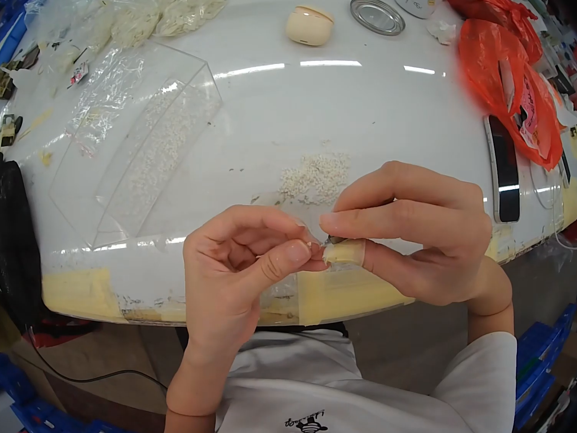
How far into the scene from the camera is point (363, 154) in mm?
221

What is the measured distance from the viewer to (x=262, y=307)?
0.21 m

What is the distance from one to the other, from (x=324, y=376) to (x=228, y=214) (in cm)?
29.8

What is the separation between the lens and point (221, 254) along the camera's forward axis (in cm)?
14.6

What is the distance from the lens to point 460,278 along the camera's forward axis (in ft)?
0.32

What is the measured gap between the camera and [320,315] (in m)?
0.22

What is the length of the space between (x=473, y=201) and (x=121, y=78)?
343 mm

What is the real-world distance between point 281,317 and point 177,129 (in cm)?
21.5

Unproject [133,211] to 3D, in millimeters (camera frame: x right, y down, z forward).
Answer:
(-159, -6, 205)

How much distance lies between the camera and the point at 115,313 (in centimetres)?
20.3

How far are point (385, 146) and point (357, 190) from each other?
139 millimetres

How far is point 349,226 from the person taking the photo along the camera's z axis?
0.353ft

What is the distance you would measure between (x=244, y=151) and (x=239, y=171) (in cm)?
2.0

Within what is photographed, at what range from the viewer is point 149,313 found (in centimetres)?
20.9

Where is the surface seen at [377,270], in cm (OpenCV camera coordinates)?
(4.8, 2.9, 11.7)

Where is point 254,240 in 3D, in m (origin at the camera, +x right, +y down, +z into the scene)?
(-0.023, 0.016, 0.156)

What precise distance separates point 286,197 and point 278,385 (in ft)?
0.77

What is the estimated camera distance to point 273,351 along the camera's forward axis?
0.32m
